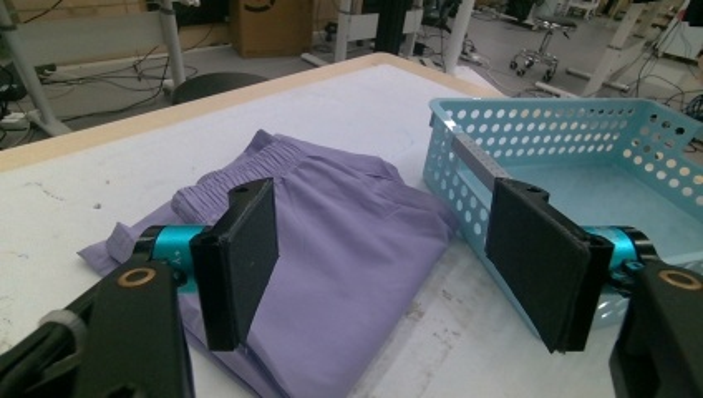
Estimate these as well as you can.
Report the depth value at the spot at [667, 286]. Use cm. about 6.2 cm
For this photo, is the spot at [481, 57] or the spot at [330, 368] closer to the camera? the spot at [330, 368]
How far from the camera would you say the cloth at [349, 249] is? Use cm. about 27.1 cm
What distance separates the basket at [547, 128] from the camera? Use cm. about 38.9 cm
